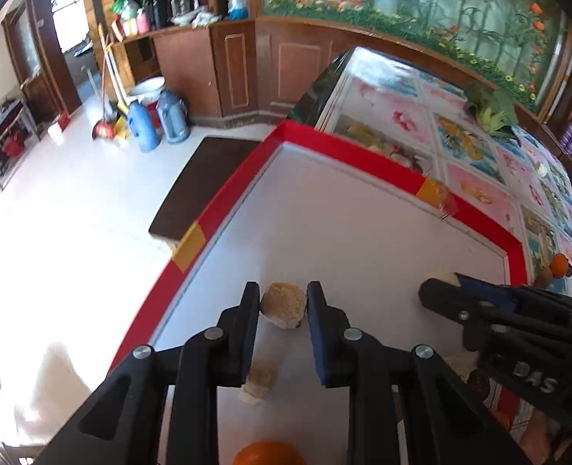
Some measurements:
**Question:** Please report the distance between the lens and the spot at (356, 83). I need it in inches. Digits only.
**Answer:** 12.0

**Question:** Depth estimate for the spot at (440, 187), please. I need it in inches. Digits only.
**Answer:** 6.2

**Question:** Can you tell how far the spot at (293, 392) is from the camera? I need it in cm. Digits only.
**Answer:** 10.6

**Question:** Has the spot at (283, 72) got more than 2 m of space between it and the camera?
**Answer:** No

